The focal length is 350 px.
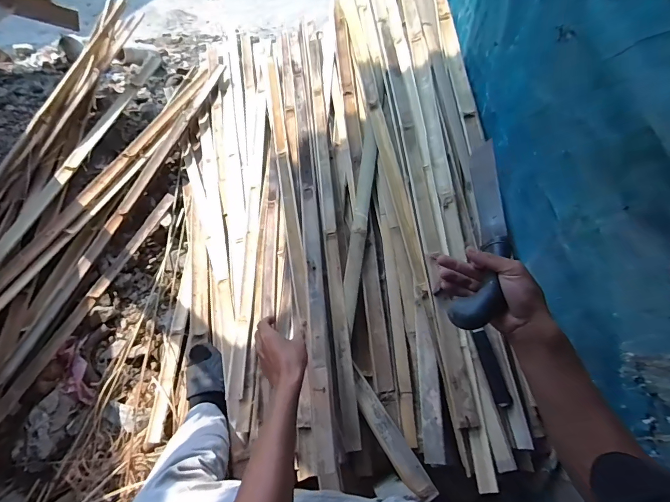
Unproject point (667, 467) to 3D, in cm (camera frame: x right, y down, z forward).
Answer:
(45.6, 29.7, 48.0)

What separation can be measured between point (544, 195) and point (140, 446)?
126.2cm

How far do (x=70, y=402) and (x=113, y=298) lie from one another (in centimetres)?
32.0

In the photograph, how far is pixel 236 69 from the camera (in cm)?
143.0

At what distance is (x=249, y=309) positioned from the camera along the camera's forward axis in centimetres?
97.8

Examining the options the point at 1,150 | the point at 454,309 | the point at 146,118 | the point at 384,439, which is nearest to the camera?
the point at 454,309

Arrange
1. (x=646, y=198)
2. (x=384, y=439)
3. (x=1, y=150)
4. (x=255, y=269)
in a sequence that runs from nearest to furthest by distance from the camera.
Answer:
(x=646, y=198), (x=384, y=439), (x=255, y=269), (x=1, y=150)

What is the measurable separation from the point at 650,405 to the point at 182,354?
3.558ft

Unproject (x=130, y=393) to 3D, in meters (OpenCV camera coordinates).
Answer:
(-0.629, 0.438, 1.075)

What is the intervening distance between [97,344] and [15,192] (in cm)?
52.2

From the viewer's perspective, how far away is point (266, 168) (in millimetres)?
1178

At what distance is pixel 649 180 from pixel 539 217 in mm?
229

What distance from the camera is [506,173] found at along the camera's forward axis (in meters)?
0.880

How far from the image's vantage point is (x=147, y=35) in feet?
6.875

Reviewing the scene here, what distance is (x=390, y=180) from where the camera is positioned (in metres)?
0.967

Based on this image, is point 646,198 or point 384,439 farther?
point 384,439

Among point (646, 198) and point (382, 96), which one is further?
point (382, 96)

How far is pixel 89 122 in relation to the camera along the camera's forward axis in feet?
3.953

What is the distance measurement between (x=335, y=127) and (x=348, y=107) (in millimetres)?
121

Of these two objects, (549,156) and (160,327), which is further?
(160,327)

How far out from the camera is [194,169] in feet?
4.238

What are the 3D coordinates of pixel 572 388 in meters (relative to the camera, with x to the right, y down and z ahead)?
(0.275, 0.159, 0.405)

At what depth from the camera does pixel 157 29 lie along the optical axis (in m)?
2.136
